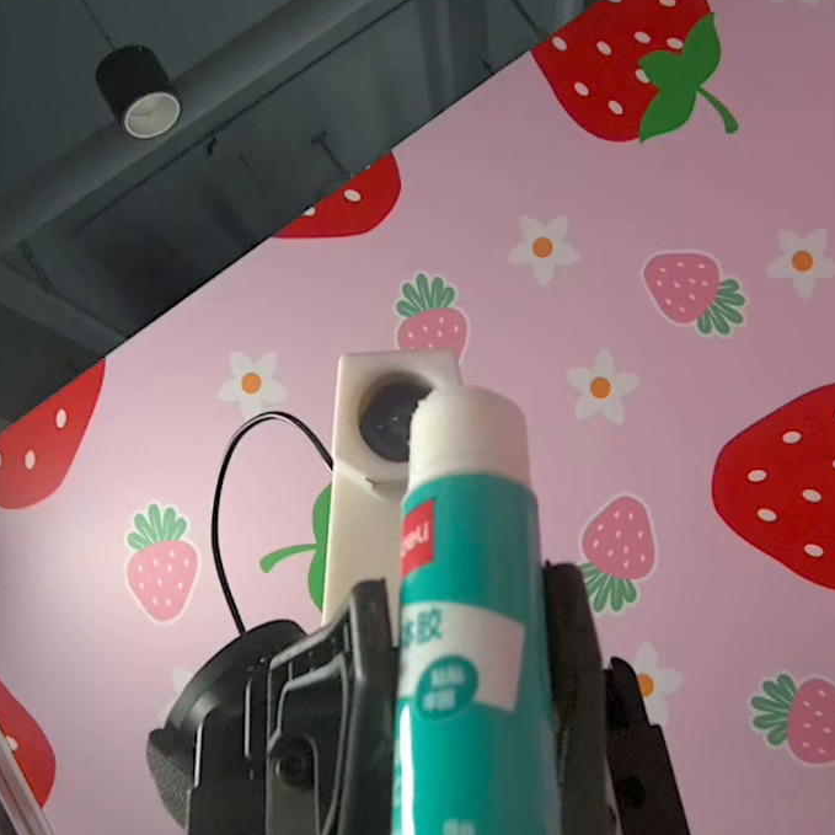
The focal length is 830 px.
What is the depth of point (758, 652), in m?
0.684
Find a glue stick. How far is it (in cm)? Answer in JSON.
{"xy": [476, 827], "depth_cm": 8.6}
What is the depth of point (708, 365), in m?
0.715
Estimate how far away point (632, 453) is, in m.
0.708
